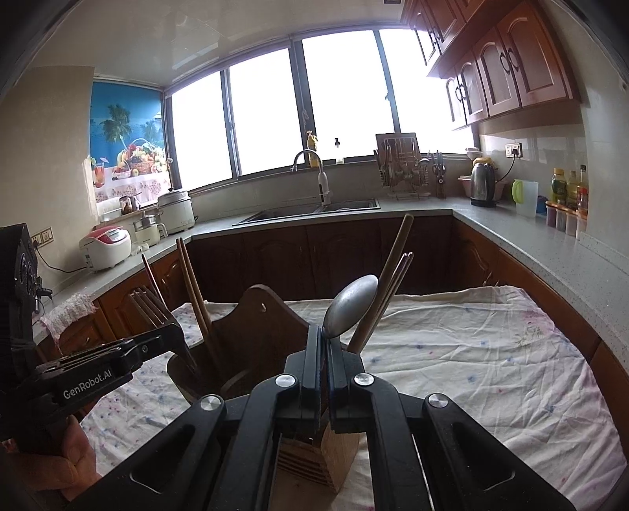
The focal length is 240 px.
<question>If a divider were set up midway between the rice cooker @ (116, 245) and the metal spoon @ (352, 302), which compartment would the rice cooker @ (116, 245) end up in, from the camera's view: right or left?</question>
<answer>Left.</answer>
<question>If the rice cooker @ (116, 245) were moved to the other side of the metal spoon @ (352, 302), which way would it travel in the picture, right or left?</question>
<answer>Right.</answer>
